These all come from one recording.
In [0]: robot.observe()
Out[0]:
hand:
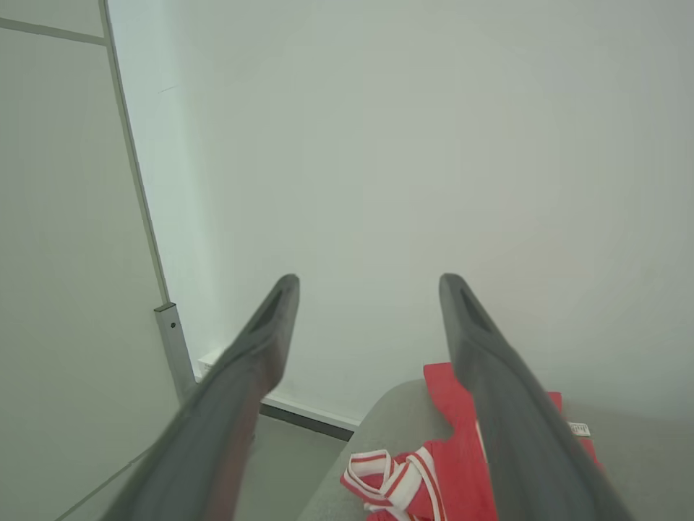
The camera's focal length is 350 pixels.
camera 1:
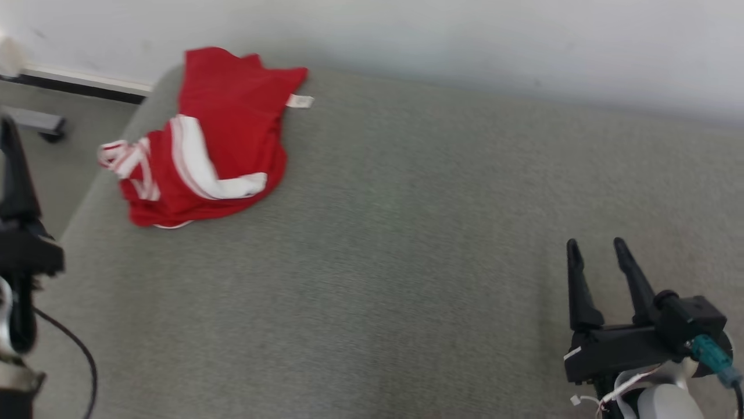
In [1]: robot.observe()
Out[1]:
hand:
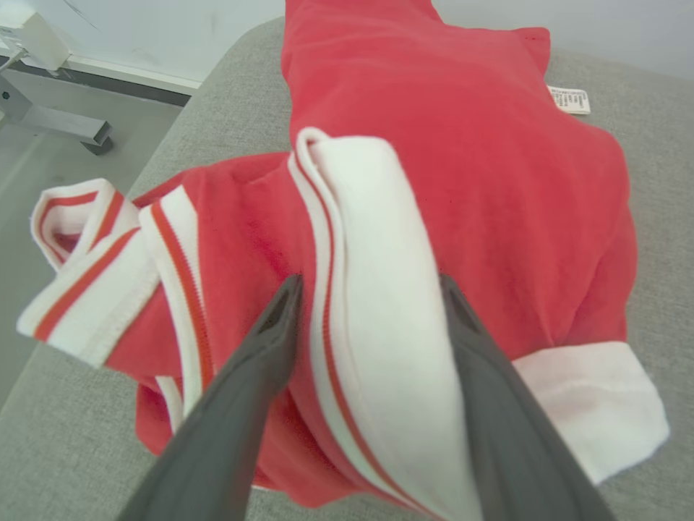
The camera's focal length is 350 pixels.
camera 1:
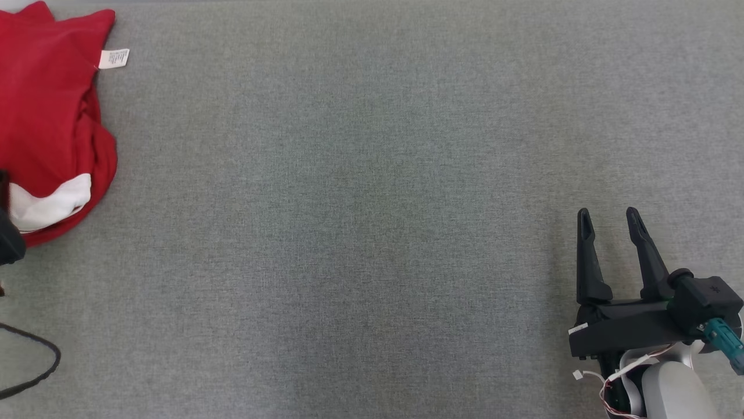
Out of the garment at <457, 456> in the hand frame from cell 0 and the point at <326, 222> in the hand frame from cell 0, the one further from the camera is the point at <326, 222> in the hand frame from cell 0.
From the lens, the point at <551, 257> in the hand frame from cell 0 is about 545 mm away.
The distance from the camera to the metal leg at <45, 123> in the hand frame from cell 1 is 635 mm.
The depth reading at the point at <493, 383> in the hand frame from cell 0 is 72 mm.
